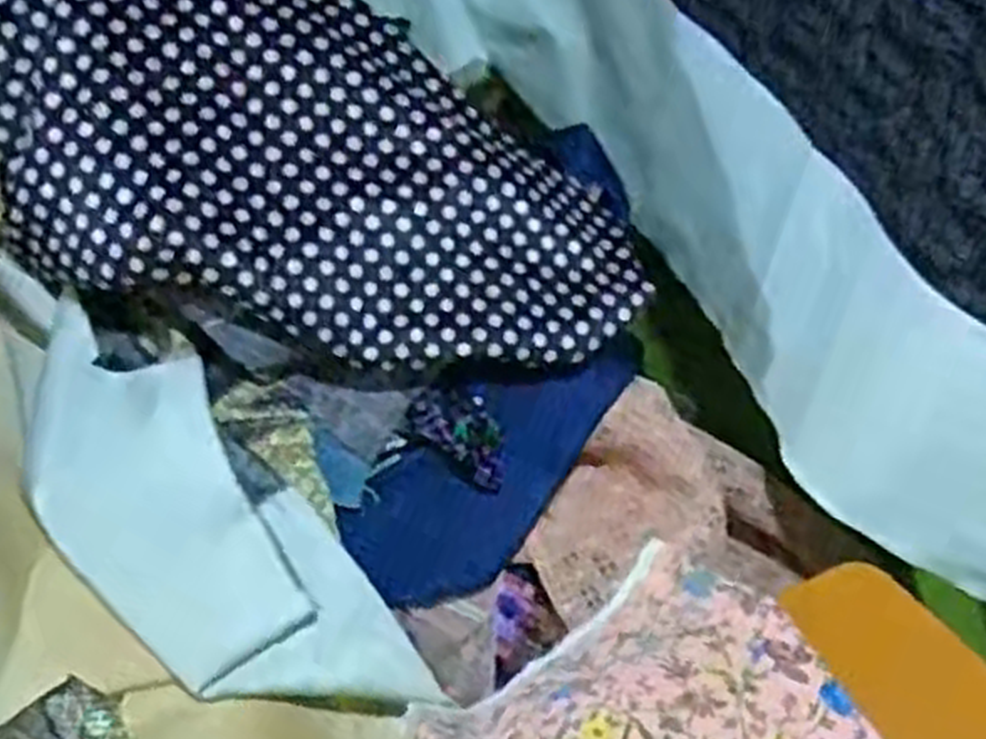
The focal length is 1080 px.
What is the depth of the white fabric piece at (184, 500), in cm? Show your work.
Endpoints: (61, 300), (379, 703)
Actual span ~ 39.0 cm
Span in the image = sqrt((379 - 61)**2 + (703 - 300)**2) = 513 px
Depth = focal length * actual span / span in the image = 1080 * 39.0 / 513 = 82.1 cm
